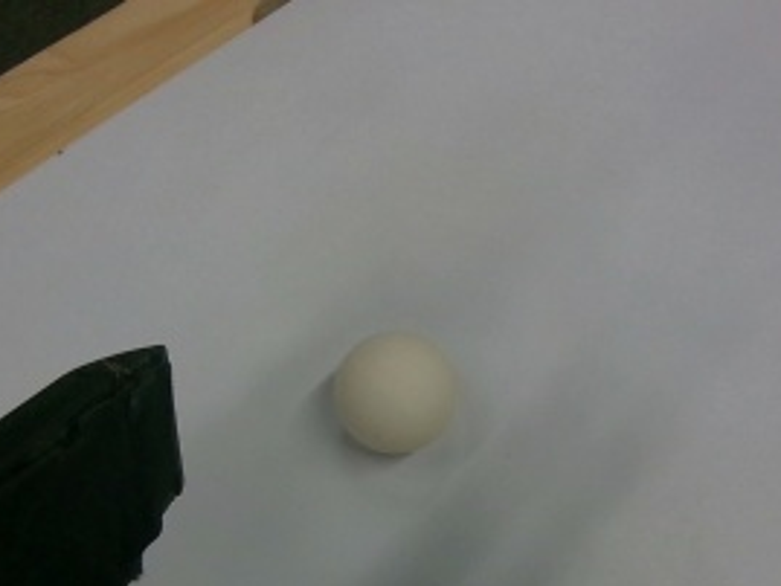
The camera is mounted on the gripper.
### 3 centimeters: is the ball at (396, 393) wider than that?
Yes.

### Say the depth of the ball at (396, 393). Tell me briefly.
I'd estimate 19.3 centimeters.

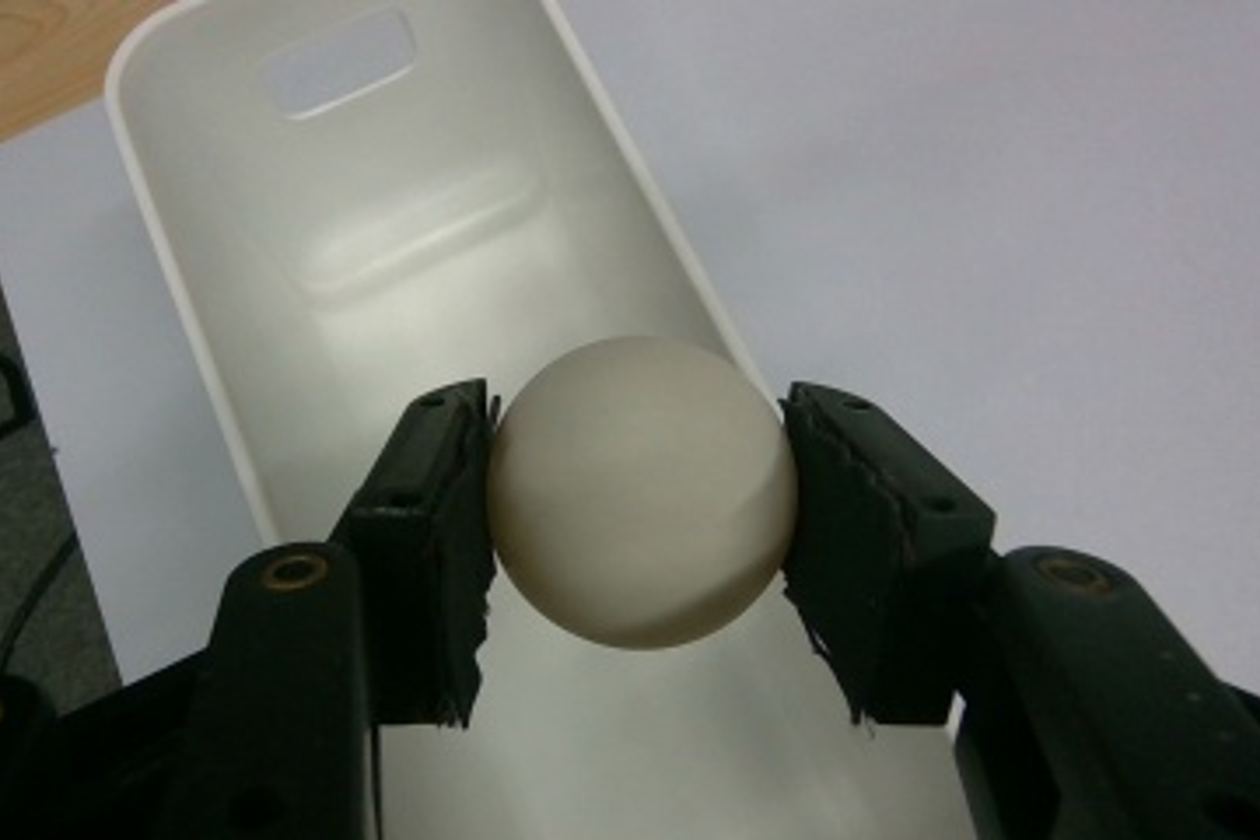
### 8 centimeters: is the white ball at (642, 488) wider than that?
No.

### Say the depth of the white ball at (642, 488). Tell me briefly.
I'd estimate 9.1 centimeters.

